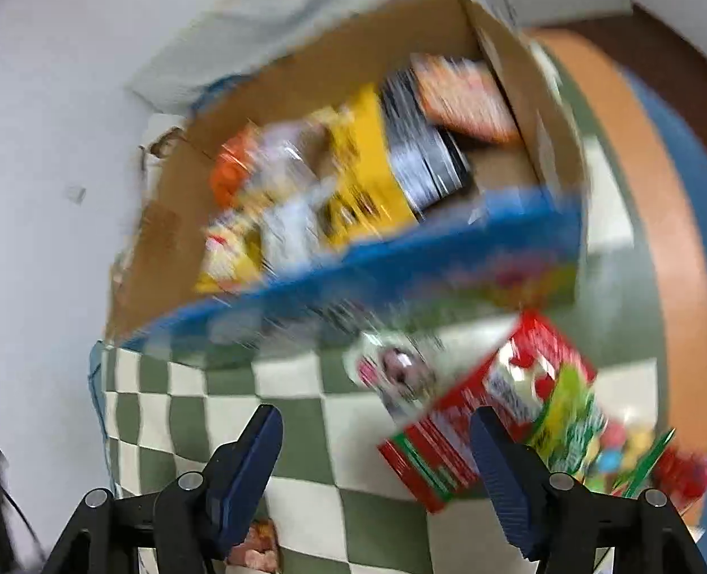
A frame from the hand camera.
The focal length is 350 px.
depth of the red packet at (451,423): 18.6 cm
small white packet visible: Yes
camera range to the green-and-white checkered cloth at (315,503): 23.7 cm
